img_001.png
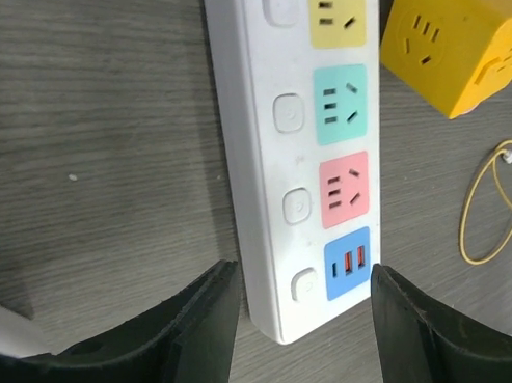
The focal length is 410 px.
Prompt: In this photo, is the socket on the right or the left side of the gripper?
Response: right

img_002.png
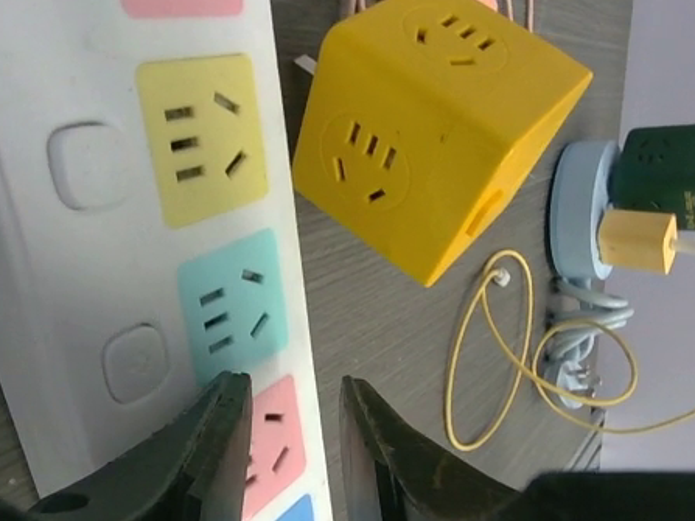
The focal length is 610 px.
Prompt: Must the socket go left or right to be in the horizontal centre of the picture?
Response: right

